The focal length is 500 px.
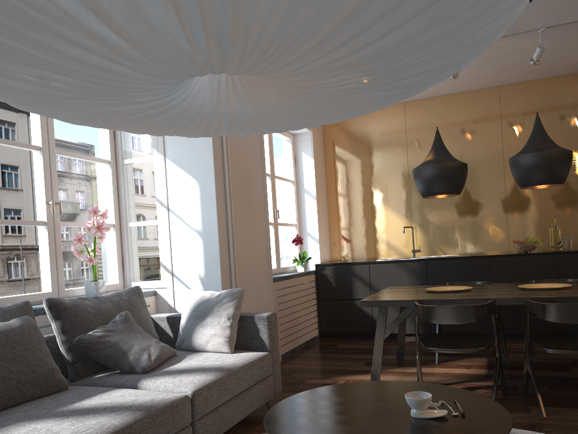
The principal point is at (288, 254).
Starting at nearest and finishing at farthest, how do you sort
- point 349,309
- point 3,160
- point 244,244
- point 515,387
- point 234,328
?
1. point 234,328
2. point 515,387
3. point 244,244
4. point 349,309
5. point 3,160

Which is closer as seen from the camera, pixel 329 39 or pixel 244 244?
pixel 329 39

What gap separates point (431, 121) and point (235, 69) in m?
5.43

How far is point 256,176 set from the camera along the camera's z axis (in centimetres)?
458

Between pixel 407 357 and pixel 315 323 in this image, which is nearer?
pixel 407 357

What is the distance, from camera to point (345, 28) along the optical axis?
2.96 feet

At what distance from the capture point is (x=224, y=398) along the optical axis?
272cm

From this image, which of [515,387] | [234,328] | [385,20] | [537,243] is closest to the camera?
[385,20]

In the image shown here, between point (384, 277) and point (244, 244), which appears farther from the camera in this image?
point (384, 277)

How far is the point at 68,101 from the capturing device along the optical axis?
3.84 ft

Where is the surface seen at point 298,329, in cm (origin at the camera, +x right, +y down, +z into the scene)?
(11, 80, 532)

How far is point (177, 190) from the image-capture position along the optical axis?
4025mm

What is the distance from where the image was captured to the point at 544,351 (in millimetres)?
2958

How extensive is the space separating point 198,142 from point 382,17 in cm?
320

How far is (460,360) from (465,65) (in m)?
3.56

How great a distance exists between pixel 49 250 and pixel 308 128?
3.41 meters

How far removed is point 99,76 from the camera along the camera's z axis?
1010 mm

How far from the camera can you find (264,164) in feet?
15.5

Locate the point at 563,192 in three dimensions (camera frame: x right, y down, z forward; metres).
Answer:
(3.01, -0.68, 5.49)

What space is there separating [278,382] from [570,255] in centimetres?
329

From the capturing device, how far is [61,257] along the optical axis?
3651 millimetres

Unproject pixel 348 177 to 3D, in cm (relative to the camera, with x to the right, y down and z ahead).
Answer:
(76, -98, 640)

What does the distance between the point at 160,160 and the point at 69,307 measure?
5.22ft
